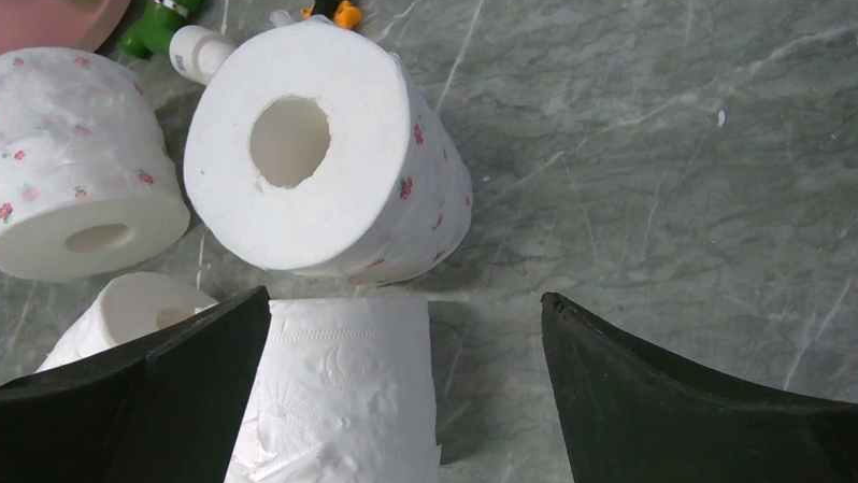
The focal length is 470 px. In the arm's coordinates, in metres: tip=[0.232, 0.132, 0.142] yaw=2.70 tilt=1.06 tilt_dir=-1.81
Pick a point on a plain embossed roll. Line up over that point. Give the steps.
Plain embossed roll: pixel (335, 440)
Going straight down, the gripper lands at: (488, 307)
Offset right in the picture ≈ -0.043 m
Offset up in the picture ≈ -0.055 m
Picture right, in the arm's axes = (cos(yaw), sin(yaw)) = (cos(2.70), sin(2.70)) = (-0.904, 0.427)
Picture up, in the arm's axes = (-sin(yaw), cos(yaw)) = (-0.427, -0.904)
Move = offset right · picture right + offset up · picture up = -0.043 · (-0.904, 0.427) + (-0.055) · (-0.427, -0.904) = (0.062, 0.031) m
Target = tip + move = (0.232, 0.132) + (0.062, 0.031) = (0.294, 0.163) m
Distance to move = √(0.062² + 0.031²) = 0.069 m
Lined up before the move (within 0.02 m)? 0.069 ≥ 0.02, so no
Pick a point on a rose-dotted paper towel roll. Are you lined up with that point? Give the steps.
Rose-dotted paper towel roll: pixel (83, 211)
Going straight down, the gripper lands at: (488, 307)
Offset right in the picture ≈ -0.219 m
Offset up in the picture ≈ 0.054 m
Picture right, in the arm's axes = (cos(yaw), sin(yaw)) = (cos(2.70), sin(2.70)) = (-0.904, 0.427)
Picture up, in the arm's axes = (-sin(yaw), cos(yaw)) = (-0.427, -0.904)
Move = offset right · picture right + offset up · picture up = -0.219 · (-0.904, 0.427) + 0.054 · (-0.427, -0.904) = (0.175, -0.142) m
Target = tip + move = (0.232, 0.132) + (0.175, -0.142) = (0.407, -0.010) m
Distance to move = √(0.175² + (-0.142)²) = 0.225 m
Lined up (within 0.02 m)? 0.225 ≥ 0.02, so no
